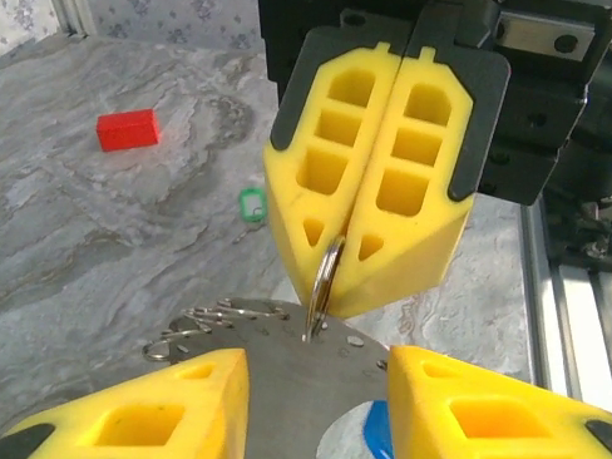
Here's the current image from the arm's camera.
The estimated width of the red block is 36 mm.
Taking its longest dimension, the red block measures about 62 mm.
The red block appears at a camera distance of 523 mm.
